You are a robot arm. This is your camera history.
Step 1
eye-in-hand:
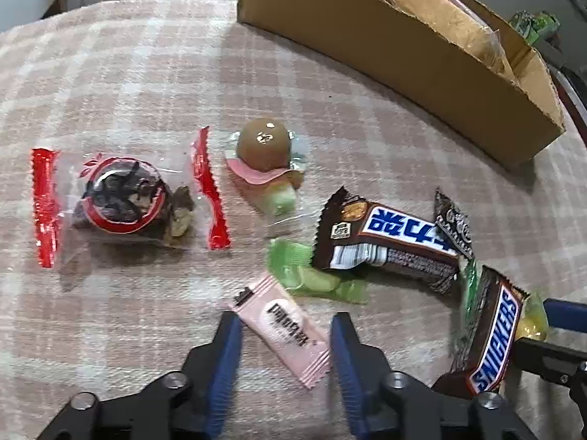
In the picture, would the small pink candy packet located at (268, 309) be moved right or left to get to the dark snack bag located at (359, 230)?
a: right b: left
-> a
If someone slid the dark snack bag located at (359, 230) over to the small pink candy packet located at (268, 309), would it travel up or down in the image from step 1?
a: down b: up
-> a
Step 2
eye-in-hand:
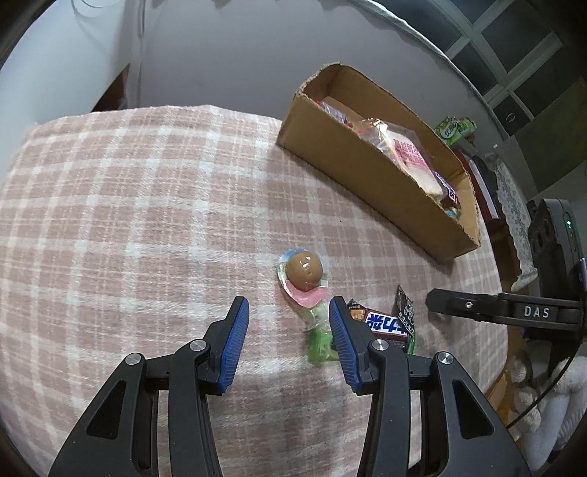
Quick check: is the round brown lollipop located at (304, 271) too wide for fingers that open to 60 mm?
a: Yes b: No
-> b
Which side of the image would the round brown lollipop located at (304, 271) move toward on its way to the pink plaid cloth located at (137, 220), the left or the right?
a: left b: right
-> a
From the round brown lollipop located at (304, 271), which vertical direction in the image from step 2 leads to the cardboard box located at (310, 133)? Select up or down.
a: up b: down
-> a
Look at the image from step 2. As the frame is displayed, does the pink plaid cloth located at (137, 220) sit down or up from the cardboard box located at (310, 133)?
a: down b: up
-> a
